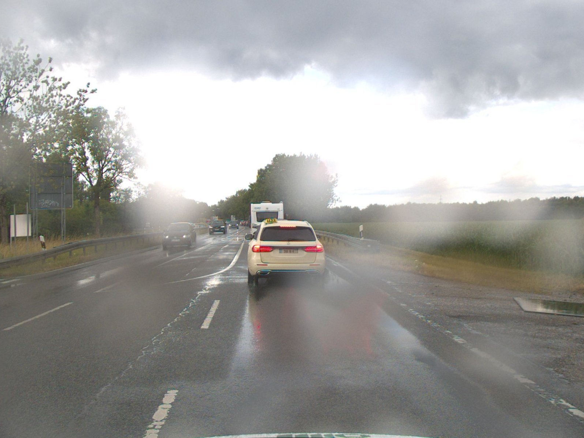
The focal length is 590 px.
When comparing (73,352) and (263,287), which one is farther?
(263,287)

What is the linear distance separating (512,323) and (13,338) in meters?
7.13

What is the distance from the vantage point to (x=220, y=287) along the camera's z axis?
13628 mm

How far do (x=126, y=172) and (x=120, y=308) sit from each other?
129 feet

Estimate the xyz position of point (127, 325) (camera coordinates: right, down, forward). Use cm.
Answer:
(-240, 148, 863)

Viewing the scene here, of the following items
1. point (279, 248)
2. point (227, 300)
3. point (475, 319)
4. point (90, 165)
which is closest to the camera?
point (475, 319)

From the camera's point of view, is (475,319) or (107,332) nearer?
(107,332)

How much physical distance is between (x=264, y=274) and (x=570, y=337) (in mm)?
6617

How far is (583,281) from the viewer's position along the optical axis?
16940mm

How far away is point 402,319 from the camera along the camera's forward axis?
9046 mm

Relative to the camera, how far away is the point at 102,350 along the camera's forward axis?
6.97 m

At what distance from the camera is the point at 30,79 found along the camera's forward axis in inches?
1360

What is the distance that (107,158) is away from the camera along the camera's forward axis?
1863 inches

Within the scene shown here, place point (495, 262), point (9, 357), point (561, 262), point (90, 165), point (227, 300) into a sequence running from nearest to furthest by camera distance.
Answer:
1. point (9, 357)
2. point (227, 300)
3. point (561, 262)
4. point (495, 262)
5. point (90, 165)

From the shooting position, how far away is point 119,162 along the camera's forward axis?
5026 centimetres

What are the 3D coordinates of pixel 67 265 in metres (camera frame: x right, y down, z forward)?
(-8.41, 1.64, 22.11)

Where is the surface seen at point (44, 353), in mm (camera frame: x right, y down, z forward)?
(-2842, 1472, 6785)

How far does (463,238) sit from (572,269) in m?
11.7

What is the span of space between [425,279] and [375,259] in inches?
177

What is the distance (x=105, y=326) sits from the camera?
857cm

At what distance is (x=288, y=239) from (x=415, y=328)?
528 centimetres

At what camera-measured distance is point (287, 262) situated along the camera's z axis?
13.1 metres

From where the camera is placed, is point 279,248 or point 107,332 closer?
point 107,332
